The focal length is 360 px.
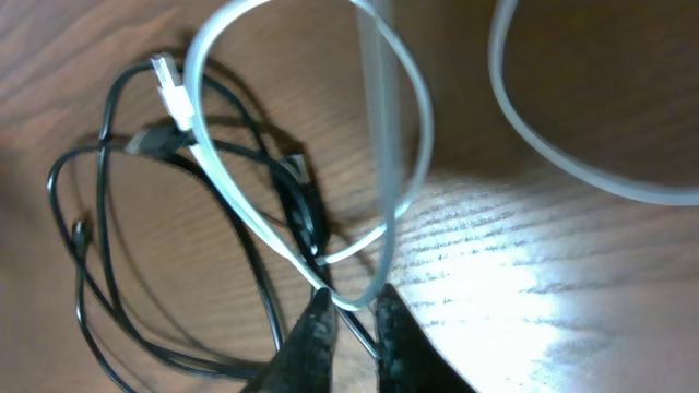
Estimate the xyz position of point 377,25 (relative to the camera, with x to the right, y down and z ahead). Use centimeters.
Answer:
(1.1, -5.9, 12.2)

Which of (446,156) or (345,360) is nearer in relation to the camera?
(446,156)

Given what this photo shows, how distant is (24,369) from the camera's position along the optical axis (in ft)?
1.124

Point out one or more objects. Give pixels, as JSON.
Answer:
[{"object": "white cable", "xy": [241, 205]}]

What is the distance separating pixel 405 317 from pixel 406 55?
3.43 inches

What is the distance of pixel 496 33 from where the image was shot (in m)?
0.108

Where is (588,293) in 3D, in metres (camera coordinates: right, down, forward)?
(0.082, 0.033, 0.118)

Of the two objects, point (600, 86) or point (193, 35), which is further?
point (193, 35)

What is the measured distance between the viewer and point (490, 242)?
12.7cm

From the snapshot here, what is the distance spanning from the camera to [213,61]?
15.3 cm

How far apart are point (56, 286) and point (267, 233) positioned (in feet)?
0.724

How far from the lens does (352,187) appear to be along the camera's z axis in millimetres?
144

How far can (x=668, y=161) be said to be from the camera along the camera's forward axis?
100mm

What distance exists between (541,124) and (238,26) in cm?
12.0

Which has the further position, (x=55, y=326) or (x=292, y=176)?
(x=55, y=326)

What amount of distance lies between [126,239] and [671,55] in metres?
0.260

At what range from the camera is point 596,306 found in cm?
11.8

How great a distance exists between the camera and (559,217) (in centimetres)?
11.6
